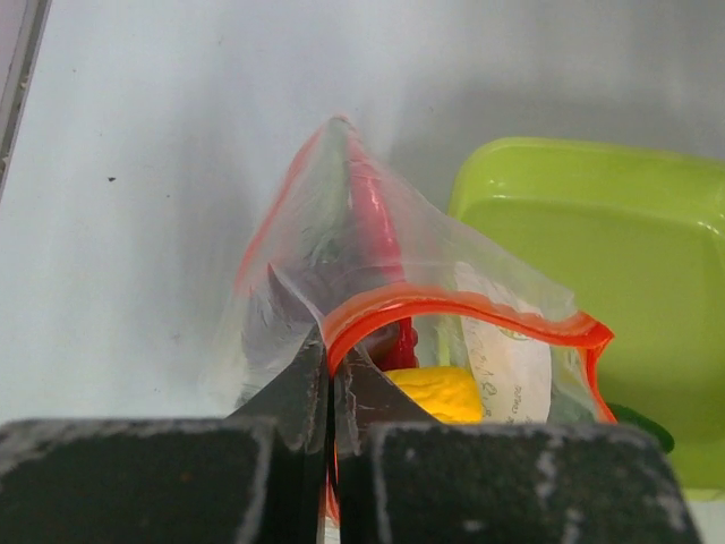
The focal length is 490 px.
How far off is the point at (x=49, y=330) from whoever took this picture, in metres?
0.399 metres.
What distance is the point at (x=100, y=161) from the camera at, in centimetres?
43.3 centimetres.
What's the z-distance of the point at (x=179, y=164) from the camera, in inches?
17.5 inches.
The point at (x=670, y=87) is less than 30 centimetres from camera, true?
No.
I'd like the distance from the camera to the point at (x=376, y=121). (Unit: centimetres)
48.5 centimetres.
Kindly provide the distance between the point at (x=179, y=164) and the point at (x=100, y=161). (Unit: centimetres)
7.1 centimetres.
